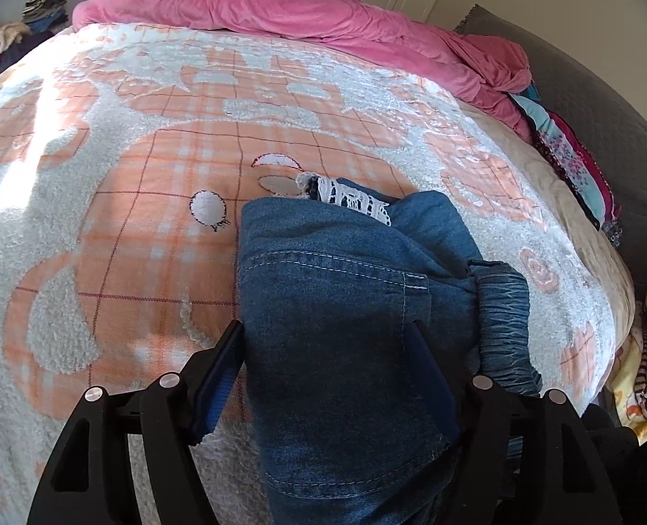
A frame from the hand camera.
less depth (the elastic waistband at (502, 322) vs the peach-and-white blanket at (119, 193)) = the elastic waistband
farther of the spot at pixel (331, 110) and the spot at pixel (501, 275) = the spot at pixel (331, 110)
depth reading for the spot at pixel (273, 464) = 8 cm
the spot at pixel (258, 311) z distance from camera = 11 cm
viewer distance to the spot at pixel (327, 24) = 52 cm
the spot at pixel (502, 211) distance to camera = 31 cm
range to the spot at pixel (123, 145) = 17 cm
